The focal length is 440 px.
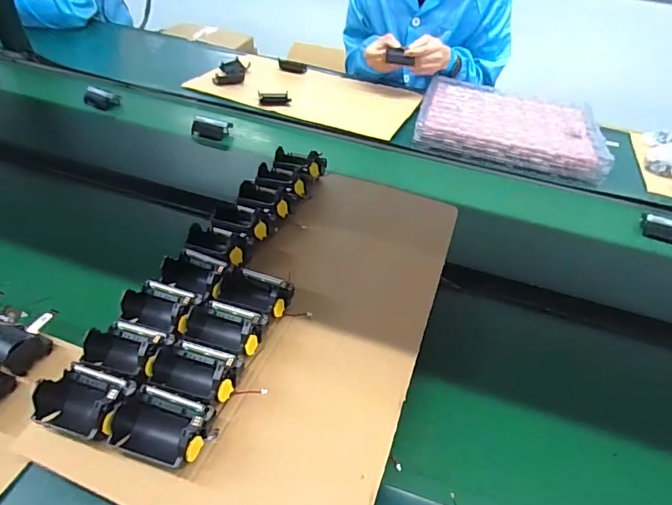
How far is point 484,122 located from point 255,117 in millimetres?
468

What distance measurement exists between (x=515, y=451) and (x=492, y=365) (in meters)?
0.095

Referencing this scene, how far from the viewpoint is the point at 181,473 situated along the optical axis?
351 mm

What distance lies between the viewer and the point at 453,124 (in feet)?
2.902

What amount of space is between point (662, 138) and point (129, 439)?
1.192 metres

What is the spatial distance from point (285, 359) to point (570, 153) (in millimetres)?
697

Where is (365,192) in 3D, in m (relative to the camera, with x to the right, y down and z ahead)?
(0.045, -0.091, 0.671)

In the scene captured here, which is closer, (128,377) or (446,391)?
(128,377)

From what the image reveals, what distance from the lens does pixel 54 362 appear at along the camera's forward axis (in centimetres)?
47.9

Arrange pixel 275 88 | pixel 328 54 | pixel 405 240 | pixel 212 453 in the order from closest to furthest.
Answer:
pixel 212 453 → pixel 405 240 → pixel 275 88 → pixel 328 54

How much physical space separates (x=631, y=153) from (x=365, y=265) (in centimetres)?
76.0

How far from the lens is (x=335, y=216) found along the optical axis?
62.2cm

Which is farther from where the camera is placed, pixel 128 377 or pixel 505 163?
pixel 505 163

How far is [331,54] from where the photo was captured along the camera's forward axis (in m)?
1.627

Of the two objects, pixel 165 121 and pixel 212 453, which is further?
pixel 165 121

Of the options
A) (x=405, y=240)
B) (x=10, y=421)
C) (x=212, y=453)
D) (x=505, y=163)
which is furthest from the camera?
(x=505, y=163)

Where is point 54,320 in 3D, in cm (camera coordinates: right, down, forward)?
(-32.3, 7.8, 50.3)

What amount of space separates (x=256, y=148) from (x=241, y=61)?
1.160 ft

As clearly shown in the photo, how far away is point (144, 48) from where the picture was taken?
1.140 m

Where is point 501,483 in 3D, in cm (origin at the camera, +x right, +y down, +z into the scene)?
(16.3, 22.7, 43.1)

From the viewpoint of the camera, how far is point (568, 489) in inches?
17.07

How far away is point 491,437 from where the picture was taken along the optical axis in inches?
18.13

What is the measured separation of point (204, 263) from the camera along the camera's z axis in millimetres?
508
